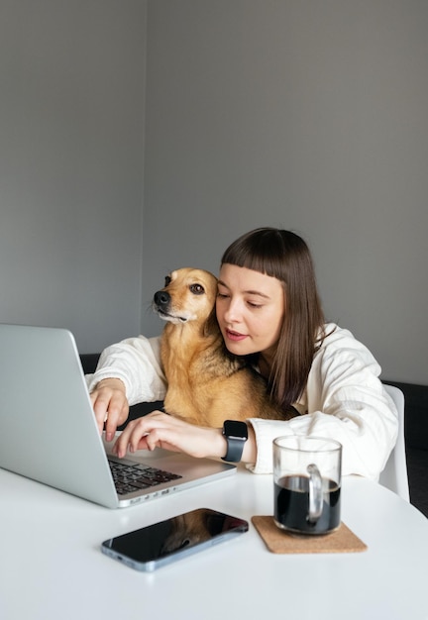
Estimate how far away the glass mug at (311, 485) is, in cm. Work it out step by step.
Opposite edges: (307, 437), (307, 534)
Real size across the view ≈ 11.1 cm
Size in pixels = 534 - 437 = 97 px
Focal length ≈ 620 px
Distance from the camera = focal length * real size / size in pixels = 620 * 11.1 / 97 = 70.9 cm
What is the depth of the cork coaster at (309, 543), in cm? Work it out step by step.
Opposite edges: (257, 534), (365, 545)
Real size across the view ≈ 12.0 cm
Size in pixels = sqrt((365 - 257)^2 + (545 - 534)^2) = 109 px
Distance from the camera = focal length * real size / size in pixels = 620 * 12.0 / 109 = 68.3 cm
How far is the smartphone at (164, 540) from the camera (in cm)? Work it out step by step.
Opposite edges: (115, 560), (239, 518)
Real size across the view ≈ 14.3 cm
Size in pixels = sqrt((239 - 115)^2 + (560 - 518)^2) = 131 px
Distance from the camera = focal length * real size / size in pixels = 620 * 14.3 / 131 = 67.7 cm
